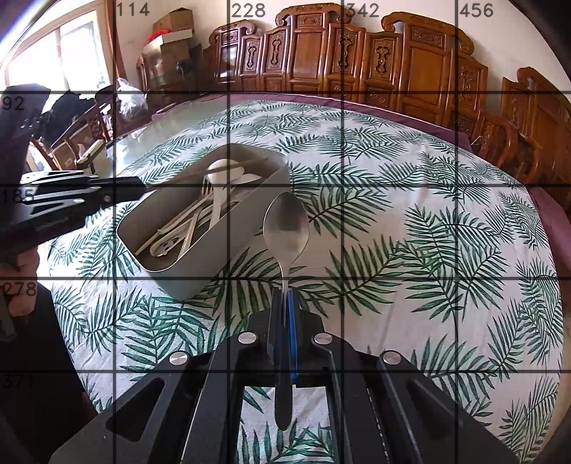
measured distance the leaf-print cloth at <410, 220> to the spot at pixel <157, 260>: 31.4 centimetres
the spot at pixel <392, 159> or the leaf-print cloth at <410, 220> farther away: the spot at pixel <392, 159>
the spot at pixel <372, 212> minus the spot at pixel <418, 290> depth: 7.3 centimetres
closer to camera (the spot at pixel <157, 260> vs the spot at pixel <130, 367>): the spot at pixel <130, 367>
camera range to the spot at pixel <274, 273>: 21.5 centimetres
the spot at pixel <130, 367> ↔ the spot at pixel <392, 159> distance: 48.3 centimetres
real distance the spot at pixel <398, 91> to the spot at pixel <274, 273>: 120.0 centimetres
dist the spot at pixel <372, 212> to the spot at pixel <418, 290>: 11.5 centimetres
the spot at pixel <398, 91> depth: 84.3 centimetres
